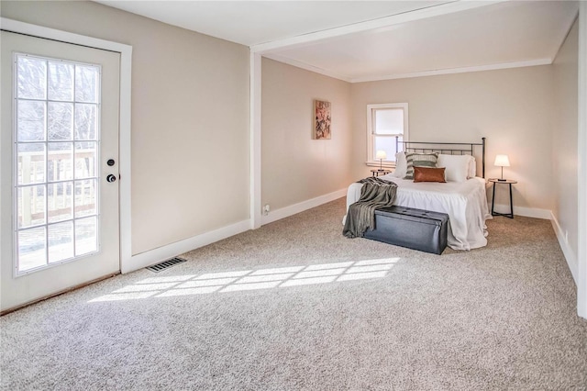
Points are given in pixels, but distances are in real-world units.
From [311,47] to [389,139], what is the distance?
3005mm

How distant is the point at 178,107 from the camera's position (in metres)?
3.86

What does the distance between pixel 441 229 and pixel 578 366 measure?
2.05 meters

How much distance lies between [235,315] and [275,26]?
2.95 metres

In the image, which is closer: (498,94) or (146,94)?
(146,94)

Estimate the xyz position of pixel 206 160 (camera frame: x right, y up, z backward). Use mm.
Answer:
(-1039, 423, -4277)

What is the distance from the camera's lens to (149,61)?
11.7ft

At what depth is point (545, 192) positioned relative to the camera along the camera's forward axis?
5.54m

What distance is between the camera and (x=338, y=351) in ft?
7.25

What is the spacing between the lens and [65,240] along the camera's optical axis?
3.03m

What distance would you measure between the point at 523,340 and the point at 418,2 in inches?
109

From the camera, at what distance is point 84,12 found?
301cm

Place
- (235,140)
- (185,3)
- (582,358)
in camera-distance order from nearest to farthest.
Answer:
(582,358), (185,3), (235,140)

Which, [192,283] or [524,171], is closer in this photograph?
[192,283]

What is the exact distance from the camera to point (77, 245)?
3129 mm

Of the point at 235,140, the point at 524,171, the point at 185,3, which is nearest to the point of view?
the point at 185,3

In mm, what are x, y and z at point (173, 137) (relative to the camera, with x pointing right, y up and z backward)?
(-1290, 628, -3846)

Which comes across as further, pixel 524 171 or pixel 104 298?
pixel 524 171

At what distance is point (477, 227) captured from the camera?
4.43m

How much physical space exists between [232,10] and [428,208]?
3173 millimetres

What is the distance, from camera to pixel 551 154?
17.7 ft

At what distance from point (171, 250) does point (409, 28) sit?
3.53m

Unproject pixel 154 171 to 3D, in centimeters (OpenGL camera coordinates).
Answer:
(-144, 25, -369)
